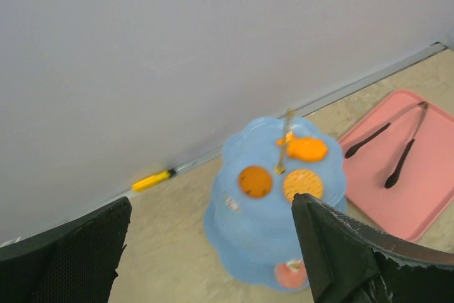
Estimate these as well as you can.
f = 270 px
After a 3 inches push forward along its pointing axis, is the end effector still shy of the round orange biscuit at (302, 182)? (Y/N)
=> Y
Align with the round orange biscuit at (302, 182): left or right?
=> right
